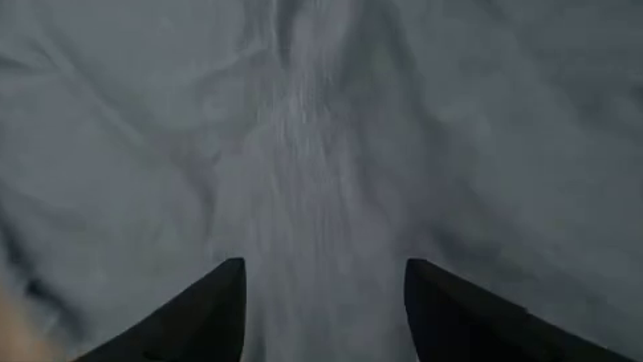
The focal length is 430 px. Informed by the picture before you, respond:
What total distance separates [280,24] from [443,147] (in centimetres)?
11.8

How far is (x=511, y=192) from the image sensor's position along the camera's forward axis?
193mm

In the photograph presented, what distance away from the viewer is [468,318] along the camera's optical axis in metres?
0.075

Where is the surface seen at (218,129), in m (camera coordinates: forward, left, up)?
(0.239, 0.058, 0.029)

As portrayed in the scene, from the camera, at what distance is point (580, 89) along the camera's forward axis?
0.656 ft

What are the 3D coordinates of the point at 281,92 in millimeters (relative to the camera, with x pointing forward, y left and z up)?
(236, 22, 48)

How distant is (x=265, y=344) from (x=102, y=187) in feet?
0.449

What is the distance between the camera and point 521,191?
192mm

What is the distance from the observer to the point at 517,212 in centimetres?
19.0

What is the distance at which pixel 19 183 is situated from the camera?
26.4 centimetres

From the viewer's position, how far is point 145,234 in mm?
231

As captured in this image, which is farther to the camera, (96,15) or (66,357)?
(96,15)

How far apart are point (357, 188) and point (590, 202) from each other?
98 millimetres

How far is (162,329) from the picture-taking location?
6.5cm

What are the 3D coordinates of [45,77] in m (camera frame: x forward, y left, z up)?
(0.287, 0.191, 0.072)

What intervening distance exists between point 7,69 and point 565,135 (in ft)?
1.168

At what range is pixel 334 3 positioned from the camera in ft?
0.806

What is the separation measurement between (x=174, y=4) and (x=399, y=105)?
0.164m

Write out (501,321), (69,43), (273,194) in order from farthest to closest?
(69,43) → (273,194) → (501,321)

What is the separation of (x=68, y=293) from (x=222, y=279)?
0.633 ft

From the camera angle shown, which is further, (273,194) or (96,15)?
(96,15)

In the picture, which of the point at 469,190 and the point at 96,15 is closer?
the point at 469,190

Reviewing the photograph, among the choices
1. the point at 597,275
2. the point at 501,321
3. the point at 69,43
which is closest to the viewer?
the point at 501,321
